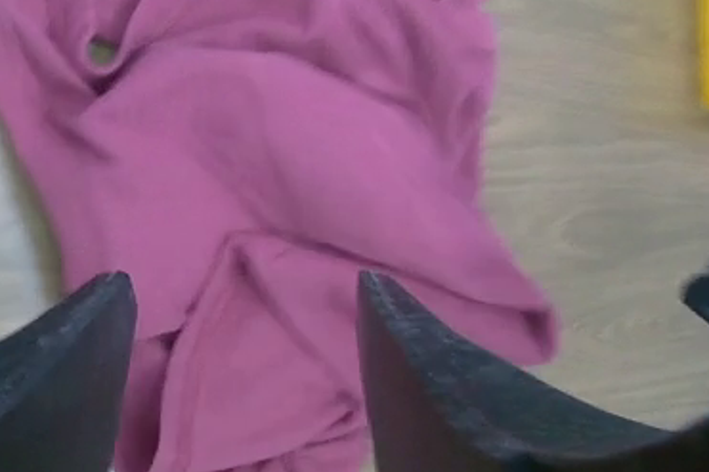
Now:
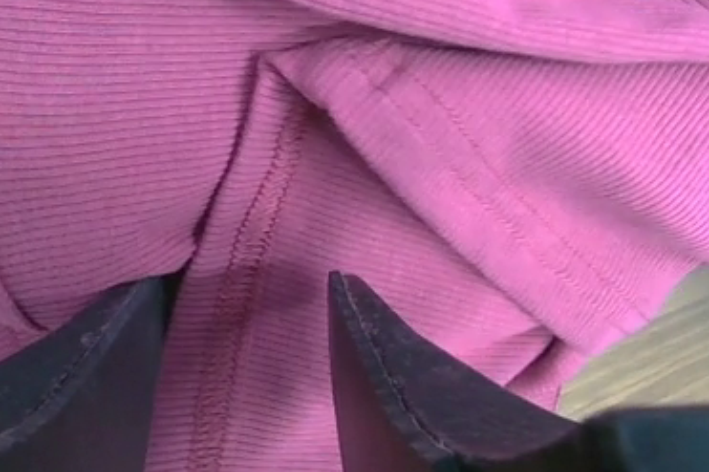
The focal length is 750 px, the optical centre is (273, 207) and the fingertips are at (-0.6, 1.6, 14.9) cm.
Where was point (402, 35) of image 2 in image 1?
[295, 235]
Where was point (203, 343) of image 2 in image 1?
[186, 366]
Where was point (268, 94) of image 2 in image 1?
[229, 251]
